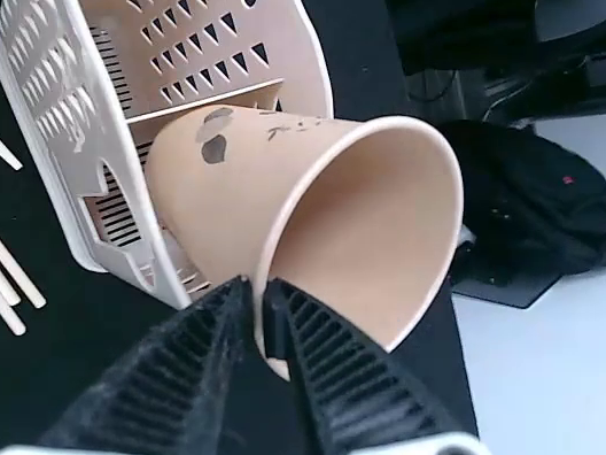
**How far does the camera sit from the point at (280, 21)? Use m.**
Roughly 0.236m.

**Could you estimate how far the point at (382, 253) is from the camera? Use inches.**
8.1in or so.

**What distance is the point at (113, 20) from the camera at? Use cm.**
It's roughly 33.3cm from the lens.

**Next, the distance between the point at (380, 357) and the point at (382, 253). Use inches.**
Around 4.1in, point to point.

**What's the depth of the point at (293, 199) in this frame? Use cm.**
13.8cm or so.

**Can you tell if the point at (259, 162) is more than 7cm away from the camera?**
Yep.

